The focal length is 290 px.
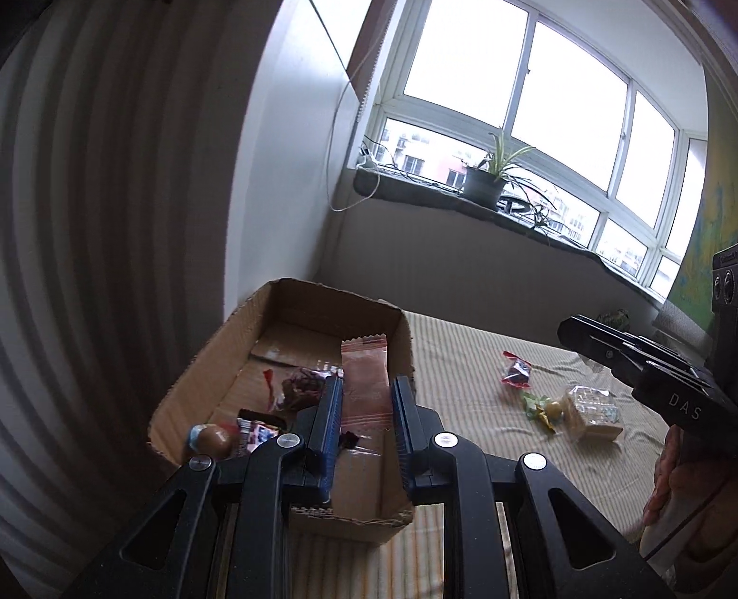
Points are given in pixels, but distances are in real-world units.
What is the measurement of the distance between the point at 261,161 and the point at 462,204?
679mm

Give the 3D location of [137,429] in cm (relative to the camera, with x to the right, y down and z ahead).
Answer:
(-30.0, 16.5, 26.2)

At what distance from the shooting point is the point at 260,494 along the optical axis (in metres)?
0.05

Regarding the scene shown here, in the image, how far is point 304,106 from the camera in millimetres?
288

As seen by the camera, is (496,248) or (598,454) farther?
(496,248)

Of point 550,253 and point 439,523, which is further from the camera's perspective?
point 550,253

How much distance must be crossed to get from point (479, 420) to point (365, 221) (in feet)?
2.14

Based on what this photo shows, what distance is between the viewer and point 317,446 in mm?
74

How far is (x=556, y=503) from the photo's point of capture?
4.9 centimetres

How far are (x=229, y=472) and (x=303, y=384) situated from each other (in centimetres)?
17.4

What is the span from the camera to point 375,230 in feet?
2.71

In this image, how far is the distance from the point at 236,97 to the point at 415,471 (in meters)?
0.23

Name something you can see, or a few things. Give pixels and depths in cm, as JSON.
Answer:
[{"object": "pink packet", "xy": [365, 378], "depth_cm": 11.0}, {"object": "cardboard box", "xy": [220, 354], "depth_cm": 22.4}]

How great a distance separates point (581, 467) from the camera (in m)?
0.24

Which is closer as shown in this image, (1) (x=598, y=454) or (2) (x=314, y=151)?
(1) (x=598, y=454)

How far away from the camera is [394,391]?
4.06 inches

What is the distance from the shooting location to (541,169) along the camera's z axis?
136.1cm

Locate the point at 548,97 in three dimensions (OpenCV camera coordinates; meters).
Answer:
(1.049, -1.200, 1.169)
